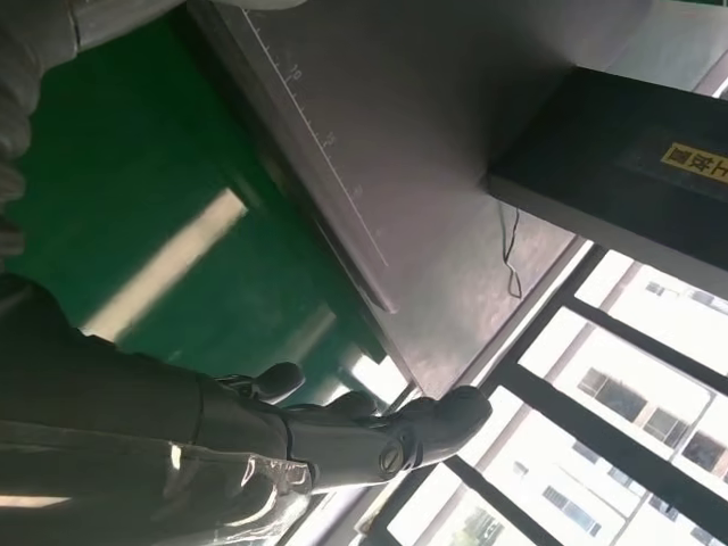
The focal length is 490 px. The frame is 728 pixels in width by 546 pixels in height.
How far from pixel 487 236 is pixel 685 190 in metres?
0.174

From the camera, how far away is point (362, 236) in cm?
29.4

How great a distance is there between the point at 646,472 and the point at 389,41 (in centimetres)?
186.6

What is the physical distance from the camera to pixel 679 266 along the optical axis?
0.934 ft

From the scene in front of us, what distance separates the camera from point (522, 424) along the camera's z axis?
5.993ft

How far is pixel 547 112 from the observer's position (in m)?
0.361

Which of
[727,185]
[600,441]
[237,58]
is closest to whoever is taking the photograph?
[237,58]

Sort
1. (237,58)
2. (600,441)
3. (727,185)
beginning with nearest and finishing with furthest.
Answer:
(237,58)
(727,185)
(600,441)

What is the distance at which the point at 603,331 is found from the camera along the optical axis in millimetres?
2052

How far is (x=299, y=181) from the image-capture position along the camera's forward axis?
0.249 m

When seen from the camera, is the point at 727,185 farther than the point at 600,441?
No

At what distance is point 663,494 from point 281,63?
191.8cm

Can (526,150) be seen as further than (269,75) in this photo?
Yes

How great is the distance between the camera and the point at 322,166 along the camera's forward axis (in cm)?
24.6

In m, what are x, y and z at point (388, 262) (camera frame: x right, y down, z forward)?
(0.016, -0.007, 0.327)

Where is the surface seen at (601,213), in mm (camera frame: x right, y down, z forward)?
(148, -37, 307)

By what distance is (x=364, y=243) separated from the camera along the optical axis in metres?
0.299

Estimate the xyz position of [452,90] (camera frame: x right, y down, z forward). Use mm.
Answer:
(51, -106, 286)

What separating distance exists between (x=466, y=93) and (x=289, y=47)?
0.440 ft

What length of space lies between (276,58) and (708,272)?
0.254 m

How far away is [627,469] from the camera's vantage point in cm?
166.3

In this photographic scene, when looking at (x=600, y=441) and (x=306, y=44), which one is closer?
(x=306, y=44)

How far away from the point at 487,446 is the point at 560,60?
1.695 meters
